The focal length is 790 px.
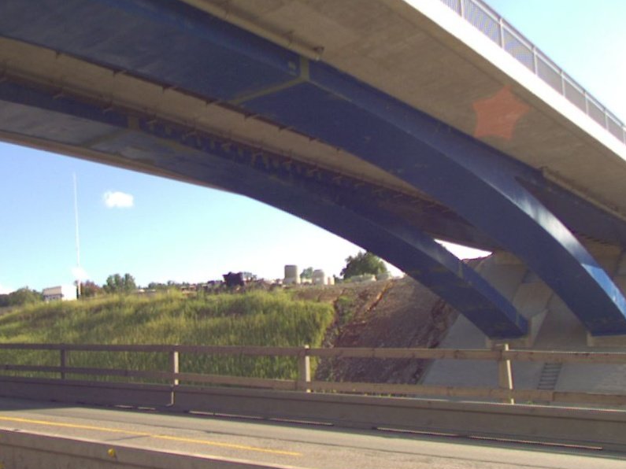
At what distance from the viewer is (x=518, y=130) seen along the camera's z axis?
2451 centimetres

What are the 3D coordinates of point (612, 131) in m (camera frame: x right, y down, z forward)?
(10.07, -3.37, 29.36)

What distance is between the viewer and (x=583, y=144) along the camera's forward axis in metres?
27.1

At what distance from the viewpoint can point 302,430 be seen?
12.1 metres

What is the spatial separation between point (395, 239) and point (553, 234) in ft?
18.5

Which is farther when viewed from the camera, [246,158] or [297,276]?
[297,276]

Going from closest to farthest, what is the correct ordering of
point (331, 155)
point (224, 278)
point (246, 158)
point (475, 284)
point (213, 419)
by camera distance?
point (213, 419) < point (246, 158) < point (331, 155) < point (475, 284) < point (224, 278)

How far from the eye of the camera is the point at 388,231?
31.1 m

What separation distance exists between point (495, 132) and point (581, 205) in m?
11.9

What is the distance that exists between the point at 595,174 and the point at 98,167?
18.4 meters

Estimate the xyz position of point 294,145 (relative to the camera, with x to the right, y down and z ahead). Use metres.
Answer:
(-0.62, -2.57, 23.87)

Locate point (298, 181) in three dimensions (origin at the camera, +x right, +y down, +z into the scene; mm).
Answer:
(-510, -1665, 26086)

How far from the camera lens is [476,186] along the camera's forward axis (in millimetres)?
25770

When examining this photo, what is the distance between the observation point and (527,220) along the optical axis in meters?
29.2

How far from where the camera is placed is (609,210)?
3683 cm

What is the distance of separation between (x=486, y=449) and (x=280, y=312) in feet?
153

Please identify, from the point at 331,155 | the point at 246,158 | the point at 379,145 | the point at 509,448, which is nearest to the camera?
the point at 509,448

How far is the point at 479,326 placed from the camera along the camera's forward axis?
1684 inches

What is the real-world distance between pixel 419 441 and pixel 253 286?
182 feet

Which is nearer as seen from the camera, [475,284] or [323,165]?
[323,165]

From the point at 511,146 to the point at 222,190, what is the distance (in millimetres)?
10226

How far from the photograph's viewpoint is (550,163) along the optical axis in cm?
2898

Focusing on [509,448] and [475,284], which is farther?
[475,284]
